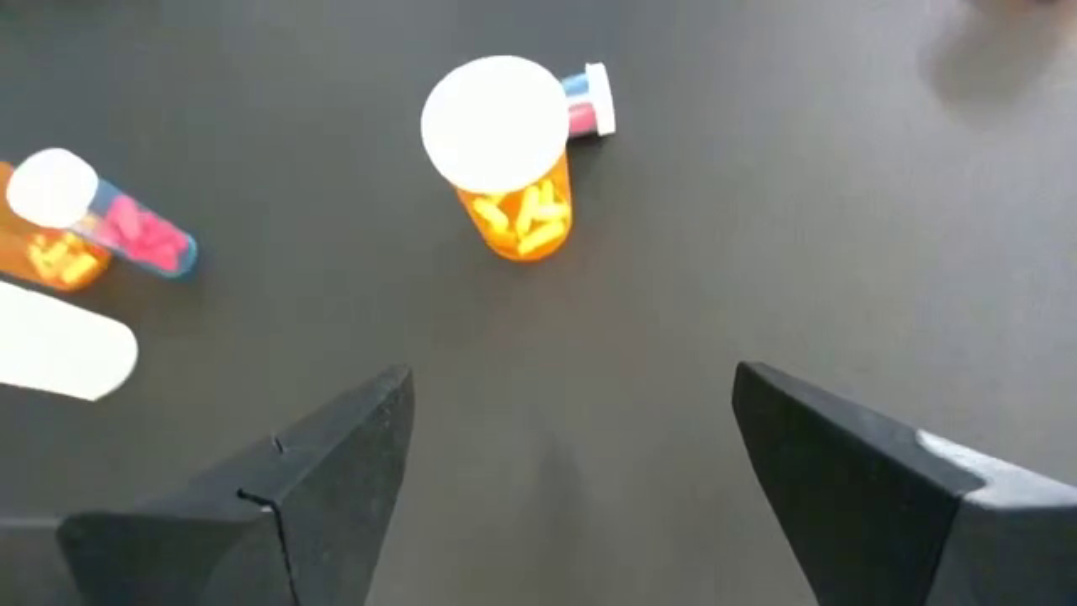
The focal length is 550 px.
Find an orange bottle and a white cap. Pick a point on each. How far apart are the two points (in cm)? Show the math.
Orange bottle: pixel (46, 255), depth ≈ 24.2 cm
White cap: pixel (495, 111), depth ≈ 16.7 cm
Gap in the image plane ≈ 21.0 cm
Depth gap = 24.2 − 16.7 = 7.5 cm
Straight-line distance = √(gap in the image plane² + depth gap²) = √(21.0² + 7.5²) = 22.3 cm
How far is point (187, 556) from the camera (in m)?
0.046
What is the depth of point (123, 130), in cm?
28.4
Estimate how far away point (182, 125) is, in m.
0.278
